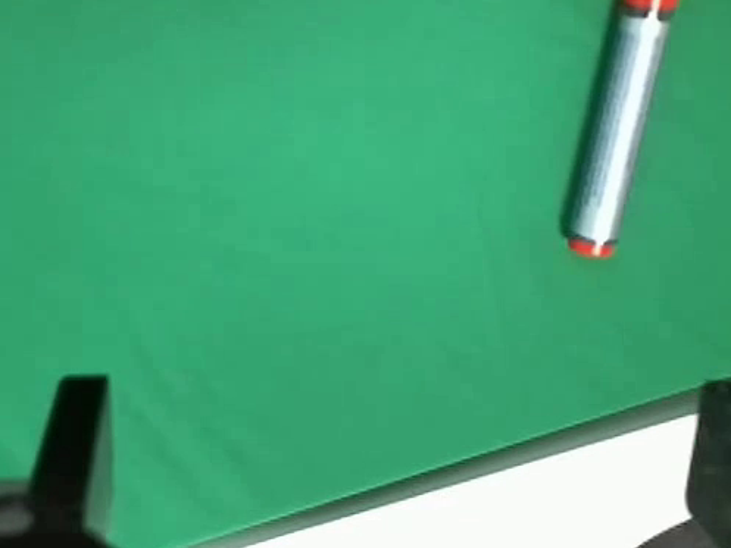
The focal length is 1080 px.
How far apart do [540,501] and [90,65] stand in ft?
0.907

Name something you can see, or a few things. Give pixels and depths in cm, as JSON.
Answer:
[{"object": "red marker", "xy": [627, 96], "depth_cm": 40.7}]

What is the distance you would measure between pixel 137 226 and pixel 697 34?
0.219m

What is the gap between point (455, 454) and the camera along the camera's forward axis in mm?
479

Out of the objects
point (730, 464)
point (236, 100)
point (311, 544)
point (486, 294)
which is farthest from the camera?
point (311, 544)

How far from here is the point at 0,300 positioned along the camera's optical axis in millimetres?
409

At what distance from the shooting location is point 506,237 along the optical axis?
1.440 feet

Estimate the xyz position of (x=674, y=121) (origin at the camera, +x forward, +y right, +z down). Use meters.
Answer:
(0.432, 0.115, -0.058)

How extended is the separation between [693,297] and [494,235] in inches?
3.58

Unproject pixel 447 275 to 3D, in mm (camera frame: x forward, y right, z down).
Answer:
(442, 32, 1)

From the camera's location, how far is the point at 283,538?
482 millimetres

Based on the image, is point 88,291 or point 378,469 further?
point 378,469

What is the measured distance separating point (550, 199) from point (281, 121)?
0.111 m

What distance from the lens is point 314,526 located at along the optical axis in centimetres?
48.2

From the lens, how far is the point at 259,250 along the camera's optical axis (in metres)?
0.421

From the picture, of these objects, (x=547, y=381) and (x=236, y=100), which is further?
(x=547, y=381)

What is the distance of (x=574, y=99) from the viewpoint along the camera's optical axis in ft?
1.377

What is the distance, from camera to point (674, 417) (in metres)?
0.492
